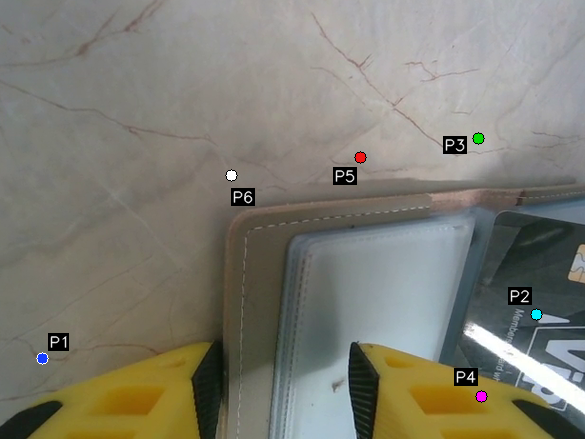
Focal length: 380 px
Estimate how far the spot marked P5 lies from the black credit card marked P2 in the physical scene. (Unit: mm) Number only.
74
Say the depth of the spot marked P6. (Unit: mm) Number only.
79
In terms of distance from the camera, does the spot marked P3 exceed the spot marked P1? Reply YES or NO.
YES
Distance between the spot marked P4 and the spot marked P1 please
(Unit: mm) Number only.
82
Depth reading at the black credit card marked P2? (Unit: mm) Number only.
114
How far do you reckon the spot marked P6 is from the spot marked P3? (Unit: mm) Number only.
78
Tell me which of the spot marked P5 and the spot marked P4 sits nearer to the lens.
spot marked P4
